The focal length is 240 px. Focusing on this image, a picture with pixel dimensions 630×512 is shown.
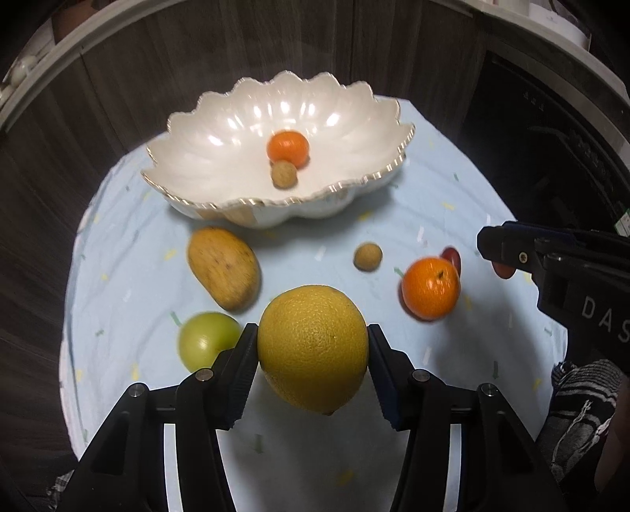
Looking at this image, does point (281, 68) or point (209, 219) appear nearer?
point (209, 219)

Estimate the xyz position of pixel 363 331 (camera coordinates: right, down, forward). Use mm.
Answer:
(22, 27, 97)

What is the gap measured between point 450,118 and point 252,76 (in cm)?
60.6

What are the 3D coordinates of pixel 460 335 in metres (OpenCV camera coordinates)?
(0.118, 0.053, 0.160)

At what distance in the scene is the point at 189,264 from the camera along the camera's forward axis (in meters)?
0.173

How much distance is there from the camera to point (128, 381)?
14.3cm

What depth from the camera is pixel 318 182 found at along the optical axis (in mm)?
235

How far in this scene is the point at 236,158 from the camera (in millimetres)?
263

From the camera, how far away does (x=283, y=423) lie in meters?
0.137

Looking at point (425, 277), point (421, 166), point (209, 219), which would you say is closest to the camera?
point (425, 277)

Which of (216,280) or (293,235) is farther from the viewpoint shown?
(293,235)

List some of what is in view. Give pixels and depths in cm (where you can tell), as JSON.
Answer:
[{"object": "light blue cloth", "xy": [394, 221], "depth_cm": 21.5}, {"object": "tangerine", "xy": [288, 147], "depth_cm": 22.2}, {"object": "big yellow citrus", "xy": [313, 347], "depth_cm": 8.7}, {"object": "small brown longan", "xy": [284, 173], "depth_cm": 21.7}, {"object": "mango", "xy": [223, 268], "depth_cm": 16.6}, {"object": "white scalloped bowl", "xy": [252, 197]}]

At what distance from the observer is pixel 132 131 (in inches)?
15.20

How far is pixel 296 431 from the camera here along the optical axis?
5.30 inches

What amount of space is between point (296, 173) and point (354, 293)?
0.130m

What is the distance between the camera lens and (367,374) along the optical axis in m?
0.153

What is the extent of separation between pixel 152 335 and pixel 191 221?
0.117 metres

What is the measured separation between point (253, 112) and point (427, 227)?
27.3cm
